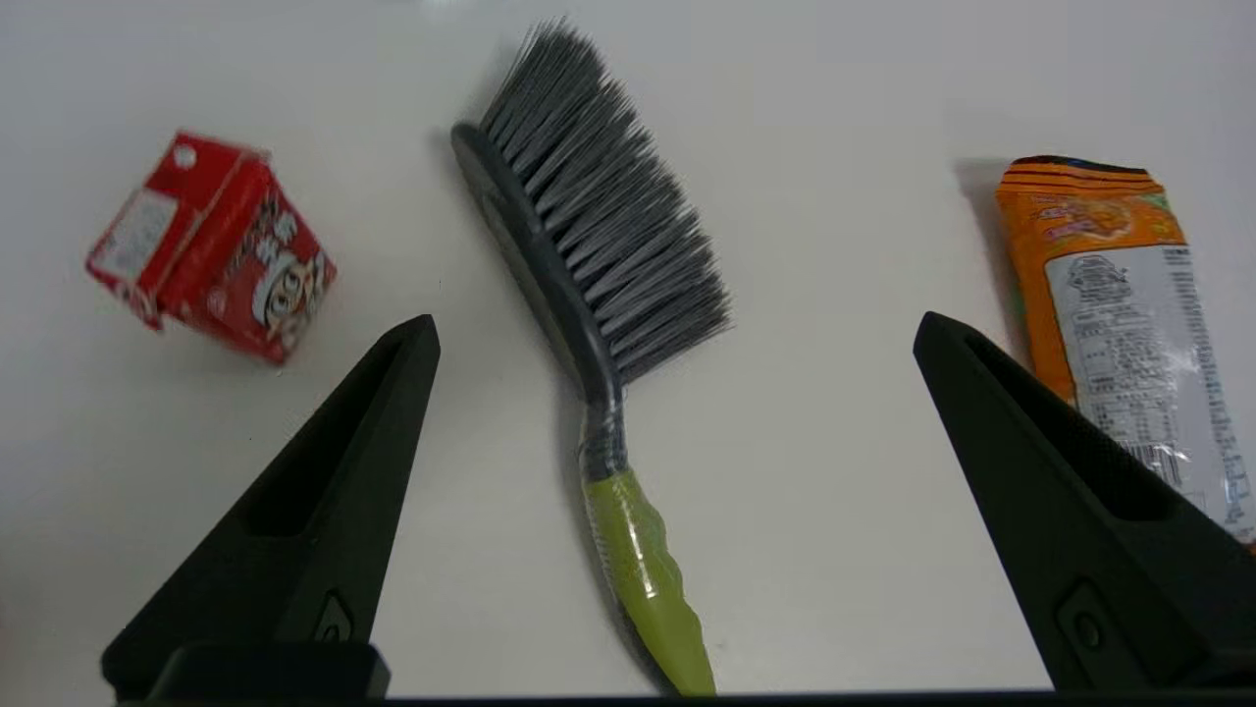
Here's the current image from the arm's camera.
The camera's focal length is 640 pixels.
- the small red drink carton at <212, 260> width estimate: 5 centimetres
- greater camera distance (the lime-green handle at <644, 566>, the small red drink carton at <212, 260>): the lime-green handle
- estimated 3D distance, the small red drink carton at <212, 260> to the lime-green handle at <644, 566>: 18 centimetres
